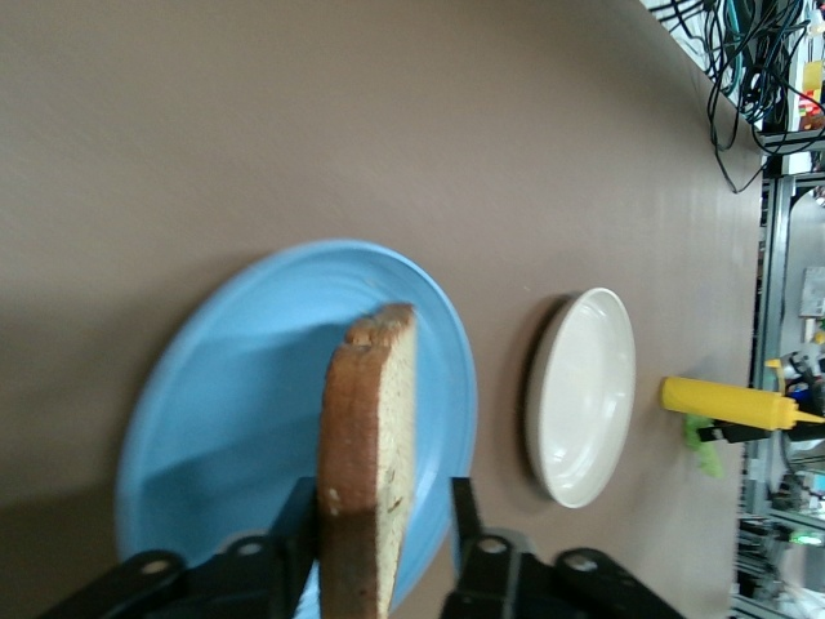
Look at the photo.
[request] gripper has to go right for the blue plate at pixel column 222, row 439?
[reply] No
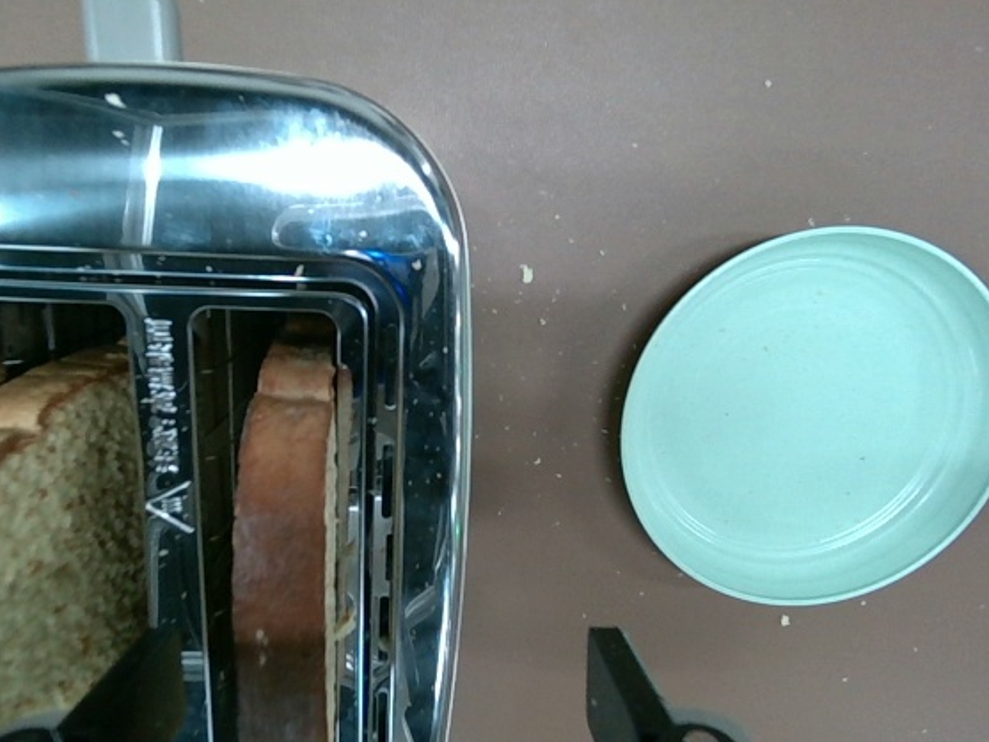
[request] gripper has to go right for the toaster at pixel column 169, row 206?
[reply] No
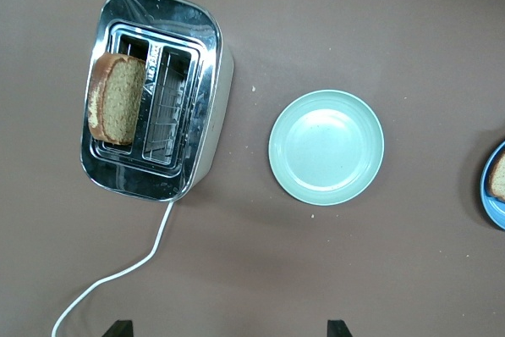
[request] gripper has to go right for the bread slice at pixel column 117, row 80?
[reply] No
